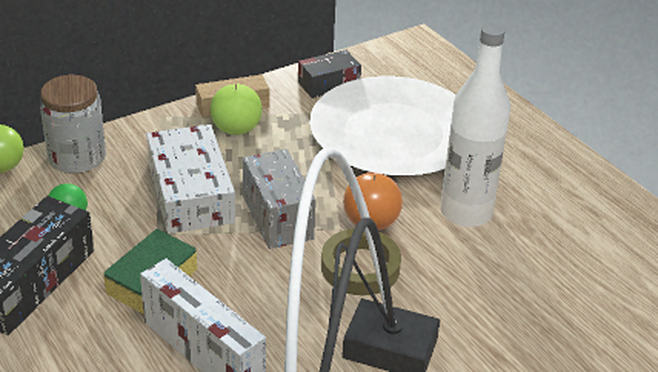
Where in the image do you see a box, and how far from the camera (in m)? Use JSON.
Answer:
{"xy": [328, 73], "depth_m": 1.791}

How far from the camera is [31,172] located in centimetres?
162.7

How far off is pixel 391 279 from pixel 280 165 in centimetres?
22.9

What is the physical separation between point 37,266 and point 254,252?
0.967ft

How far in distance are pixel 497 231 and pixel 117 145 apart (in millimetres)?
590

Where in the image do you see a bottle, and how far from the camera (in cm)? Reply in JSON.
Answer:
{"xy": [477, 137], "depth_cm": 147.3}

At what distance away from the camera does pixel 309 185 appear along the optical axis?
104.0 centimetres

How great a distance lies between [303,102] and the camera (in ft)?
5.897

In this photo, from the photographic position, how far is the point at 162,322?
136.0 centimetres

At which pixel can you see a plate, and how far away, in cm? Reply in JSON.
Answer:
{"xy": [386, 125], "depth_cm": 174.8}

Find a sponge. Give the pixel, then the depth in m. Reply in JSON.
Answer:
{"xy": [142, 257], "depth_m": 1.437}

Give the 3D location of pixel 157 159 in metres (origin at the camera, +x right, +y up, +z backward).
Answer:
(-0.245, 0.038, -1.570)

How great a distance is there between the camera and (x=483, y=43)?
4.639 feet

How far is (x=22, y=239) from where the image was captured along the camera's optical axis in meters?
1.408

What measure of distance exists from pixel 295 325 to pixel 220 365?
353 millimetres

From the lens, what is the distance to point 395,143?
1.711 meters

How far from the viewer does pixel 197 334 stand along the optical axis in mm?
1303

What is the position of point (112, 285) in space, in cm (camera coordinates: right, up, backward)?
(-27.8, -12.8, -141.3)
